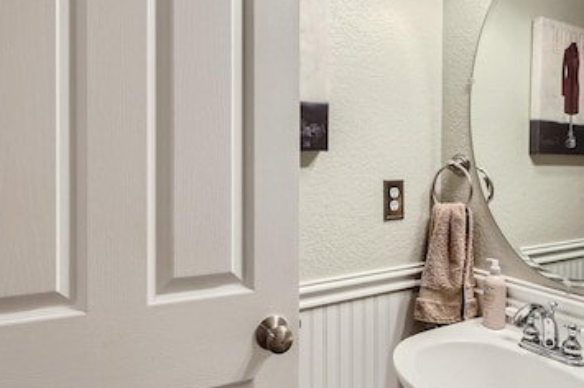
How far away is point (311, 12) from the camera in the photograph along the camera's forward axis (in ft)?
4.56

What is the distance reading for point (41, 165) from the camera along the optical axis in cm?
89

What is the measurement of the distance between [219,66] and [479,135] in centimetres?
89

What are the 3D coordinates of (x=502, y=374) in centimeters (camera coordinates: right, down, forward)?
(54, 45, 137)

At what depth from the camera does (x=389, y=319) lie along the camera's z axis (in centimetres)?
163

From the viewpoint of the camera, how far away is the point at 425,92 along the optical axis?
1643mm

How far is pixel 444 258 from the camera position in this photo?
5.09 feet

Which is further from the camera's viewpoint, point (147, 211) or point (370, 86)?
point (370, 86)

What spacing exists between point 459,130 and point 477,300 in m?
0.51

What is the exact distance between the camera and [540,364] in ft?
4.24

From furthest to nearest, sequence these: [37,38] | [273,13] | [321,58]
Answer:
[321,58]
[273,13]
[37,38]

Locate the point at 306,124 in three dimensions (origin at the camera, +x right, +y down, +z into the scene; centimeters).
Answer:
(4, -19, 141)

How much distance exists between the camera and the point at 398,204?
5.27ft

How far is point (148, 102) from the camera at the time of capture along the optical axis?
0.95 meters

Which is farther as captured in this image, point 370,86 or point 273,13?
point 370,86

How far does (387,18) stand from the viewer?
1550mm

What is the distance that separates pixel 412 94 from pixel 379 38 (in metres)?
0.20

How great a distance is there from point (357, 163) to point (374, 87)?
0.75 ft

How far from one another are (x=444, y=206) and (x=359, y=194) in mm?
265

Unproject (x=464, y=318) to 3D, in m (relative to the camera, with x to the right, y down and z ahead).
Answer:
(0.50, 0.36, 1.55)

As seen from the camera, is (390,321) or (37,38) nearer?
(37,38)

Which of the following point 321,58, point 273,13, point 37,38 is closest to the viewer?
point 37,38

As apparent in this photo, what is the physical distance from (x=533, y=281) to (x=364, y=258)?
47 cm
